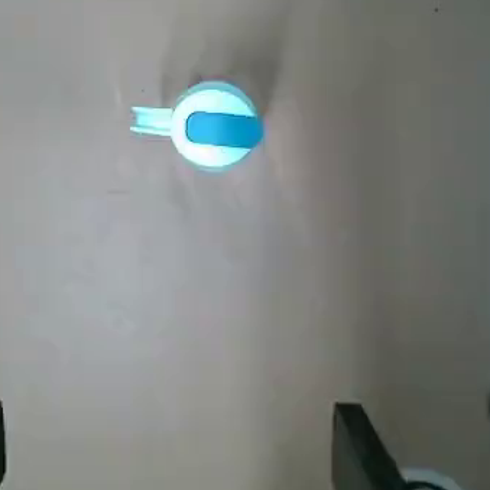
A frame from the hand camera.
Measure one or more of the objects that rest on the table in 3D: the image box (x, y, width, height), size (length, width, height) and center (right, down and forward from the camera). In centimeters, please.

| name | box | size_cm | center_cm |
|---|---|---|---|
| light blue plastic cup | [130, 81, 133, 90] | [9.5, 6.1, 19.4] | [-4.0, -10.1, 48.1] |

